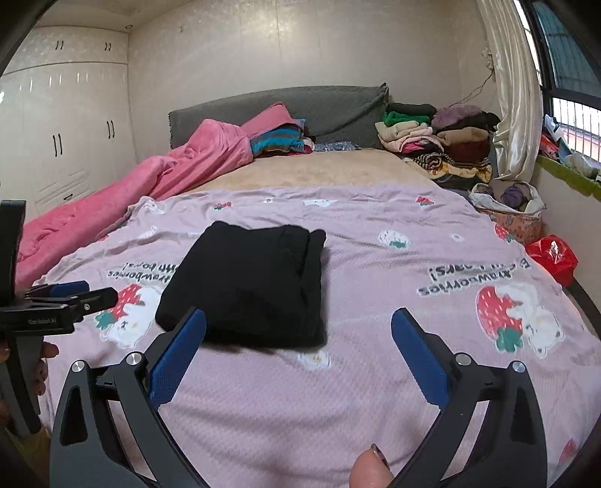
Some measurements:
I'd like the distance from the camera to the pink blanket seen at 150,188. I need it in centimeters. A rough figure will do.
86
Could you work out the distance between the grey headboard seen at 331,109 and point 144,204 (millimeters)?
1731
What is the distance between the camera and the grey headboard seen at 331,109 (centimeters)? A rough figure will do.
177
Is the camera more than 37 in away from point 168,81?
yep
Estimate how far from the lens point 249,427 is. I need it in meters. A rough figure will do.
0.15
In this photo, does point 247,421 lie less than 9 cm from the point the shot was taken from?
nope
